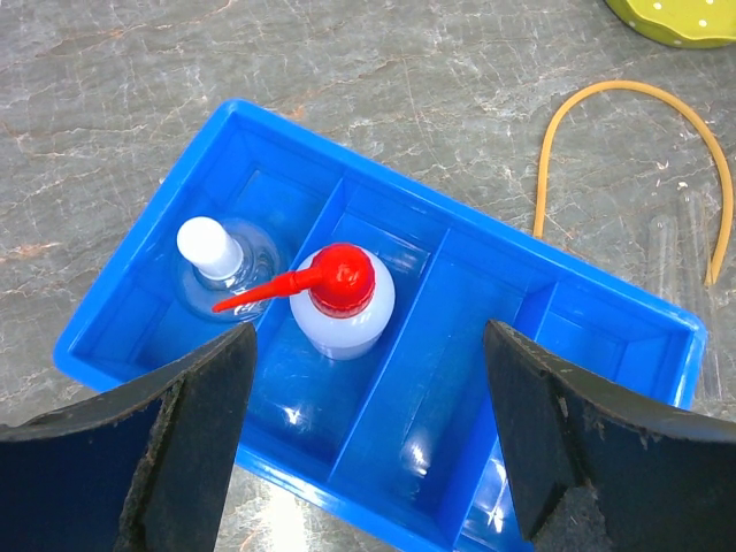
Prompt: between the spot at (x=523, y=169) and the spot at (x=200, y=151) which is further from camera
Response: spot at (x=523, y=169)

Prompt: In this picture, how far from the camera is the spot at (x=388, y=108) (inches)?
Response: 16

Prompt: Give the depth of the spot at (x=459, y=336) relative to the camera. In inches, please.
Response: 14

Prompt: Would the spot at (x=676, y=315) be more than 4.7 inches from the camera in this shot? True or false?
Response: true

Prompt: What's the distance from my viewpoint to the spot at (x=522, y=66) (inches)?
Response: 17

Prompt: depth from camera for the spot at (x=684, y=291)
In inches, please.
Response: 15

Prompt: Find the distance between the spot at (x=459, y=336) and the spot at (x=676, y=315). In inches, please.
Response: 6

